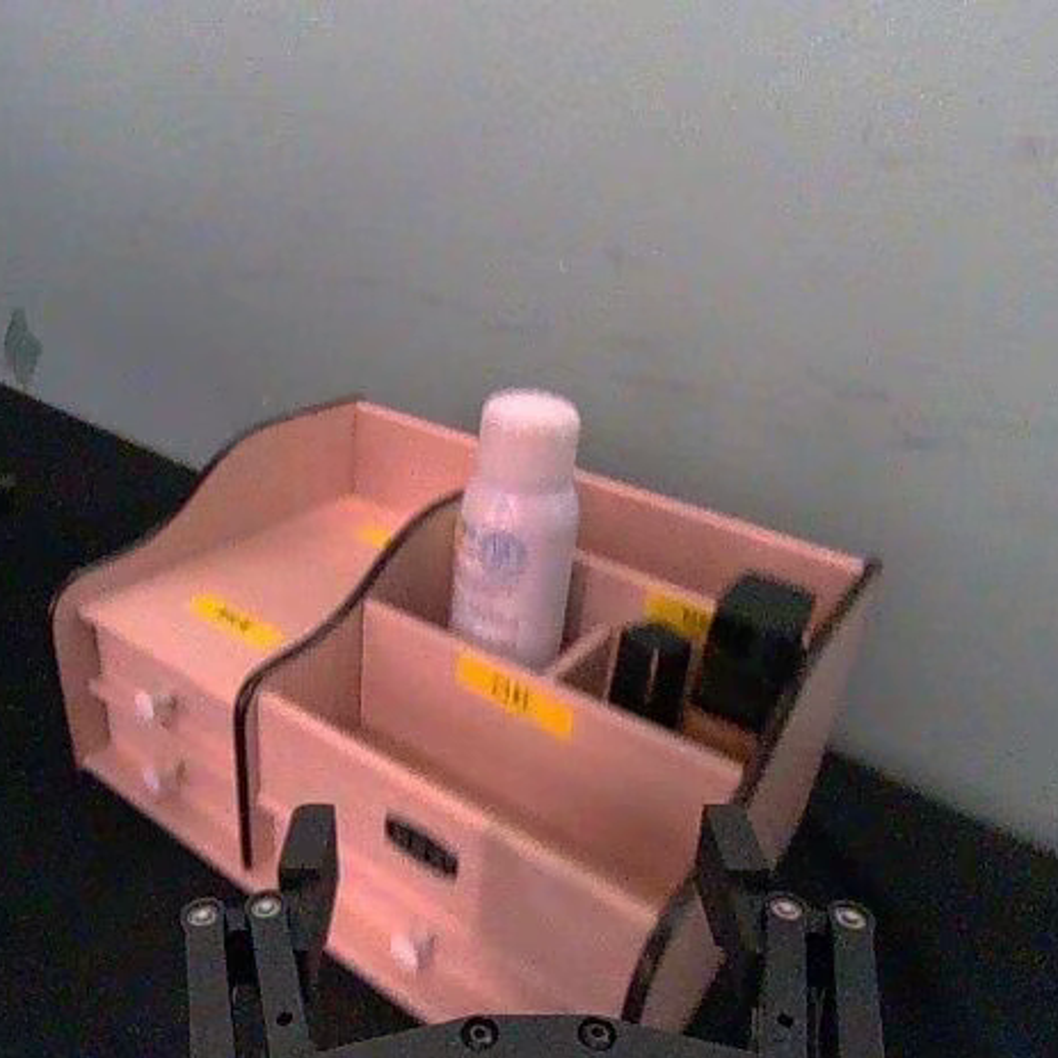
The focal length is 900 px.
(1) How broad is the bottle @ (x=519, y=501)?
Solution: 1.7 inches
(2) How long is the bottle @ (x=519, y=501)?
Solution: 3.8 inches
